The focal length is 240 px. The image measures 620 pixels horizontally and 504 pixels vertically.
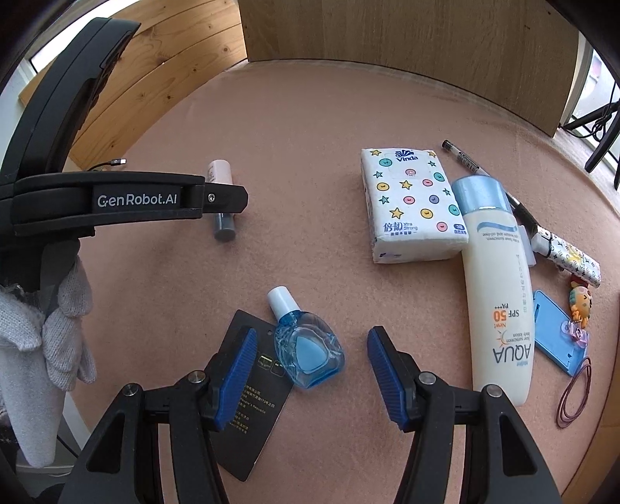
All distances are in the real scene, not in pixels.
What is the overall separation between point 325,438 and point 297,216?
13.8cm

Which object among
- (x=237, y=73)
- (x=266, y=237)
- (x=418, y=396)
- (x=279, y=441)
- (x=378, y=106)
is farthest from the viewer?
(x=237, y=73)

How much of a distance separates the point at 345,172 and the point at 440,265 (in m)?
0.10

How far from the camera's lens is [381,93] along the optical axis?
0.21 metres

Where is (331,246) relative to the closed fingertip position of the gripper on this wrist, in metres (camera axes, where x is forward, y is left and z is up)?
(0.017, -0.011, 0.050)

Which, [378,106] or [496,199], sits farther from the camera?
[378,106]

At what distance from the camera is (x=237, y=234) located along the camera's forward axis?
16.1 centimetres

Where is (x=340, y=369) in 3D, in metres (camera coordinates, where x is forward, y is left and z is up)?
(0.118, -0.016, -0.053)

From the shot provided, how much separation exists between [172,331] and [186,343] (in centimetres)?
1.5

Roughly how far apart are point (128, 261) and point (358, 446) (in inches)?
9.07

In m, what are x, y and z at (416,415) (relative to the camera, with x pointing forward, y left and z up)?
(0.060, -0.034, -0.047)

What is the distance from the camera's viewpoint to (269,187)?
173mm

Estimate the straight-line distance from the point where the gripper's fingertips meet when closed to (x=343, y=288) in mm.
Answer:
31

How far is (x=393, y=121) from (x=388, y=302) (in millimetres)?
172

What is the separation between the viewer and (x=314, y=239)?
0.490 ft

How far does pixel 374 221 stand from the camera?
12.0 centimetres

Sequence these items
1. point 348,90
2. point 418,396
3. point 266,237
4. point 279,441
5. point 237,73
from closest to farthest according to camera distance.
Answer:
point 418,396 < point 279,441 < point 266,237 < point 348,90 < point 237,73

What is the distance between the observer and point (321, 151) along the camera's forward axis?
0.18m

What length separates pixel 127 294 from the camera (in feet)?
0.52

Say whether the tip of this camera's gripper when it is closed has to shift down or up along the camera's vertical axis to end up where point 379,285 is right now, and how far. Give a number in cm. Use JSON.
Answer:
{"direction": "up", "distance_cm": 2.7}

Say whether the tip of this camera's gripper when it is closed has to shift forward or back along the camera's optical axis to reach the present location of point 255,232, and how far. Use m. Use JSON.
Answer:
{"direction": "forward", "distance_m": 0.030}

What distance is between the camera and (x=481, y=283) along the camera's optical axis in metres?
0.10

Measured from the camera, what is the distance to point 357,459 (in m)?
0.10

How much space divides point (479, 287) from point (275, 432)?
13.5cm

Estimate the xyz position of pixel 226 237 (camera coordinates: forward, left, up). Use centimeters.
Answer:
(15.9, 5.9, 2.2)

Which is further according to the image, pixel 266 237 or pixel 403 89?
pixel 403 89

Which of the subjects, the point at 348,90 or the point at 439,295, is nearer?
the point at 439,295
